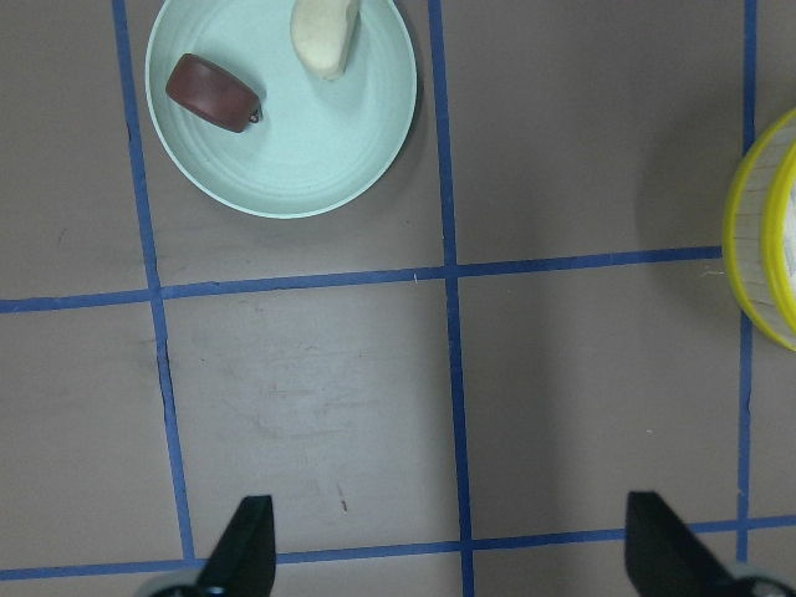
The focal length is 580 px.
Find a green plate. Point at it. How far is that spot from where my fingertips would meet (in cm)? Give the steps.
Where the fingertips would meet: pixel (445, 507), depth: about 16.0 cm
Green plate: pixel (325, 139), depth: about 45.2 cm
Forward = object depth - fingertip depth = 45.2 - 16.0 = 29.2 cm
Right of the fingertips: about -7.3 cm
Down from the fingertips: about -18.2 cm
Straight-line distance = sqrt(forward^2 + right^2 + down^2) = sqrt(29.2^2 + (-7.3)^2 + (-18.2)^2) = 35.2 cm
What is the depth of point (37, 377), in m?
0.48
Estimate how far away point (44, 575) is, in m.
0.50
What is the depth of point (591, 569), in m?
0.50
